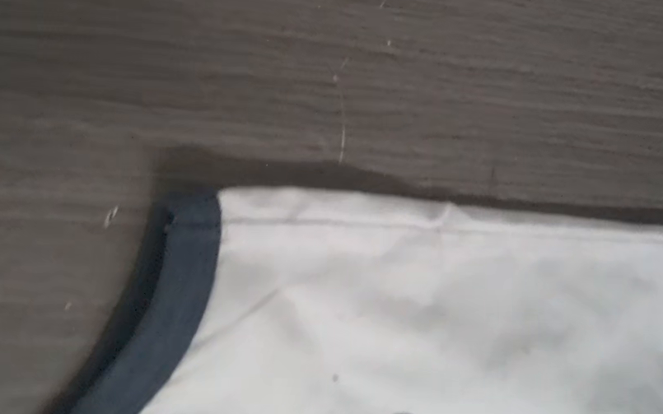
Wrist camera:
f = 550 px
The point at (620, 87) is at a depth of twenty-six centimetres.
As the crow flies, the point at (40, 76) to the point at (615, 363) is twenty-four centimetres.
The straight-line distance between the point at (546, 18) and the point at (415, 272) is eleven centimetres.
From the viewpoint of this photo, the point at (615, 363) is twenty-six centimetres away.
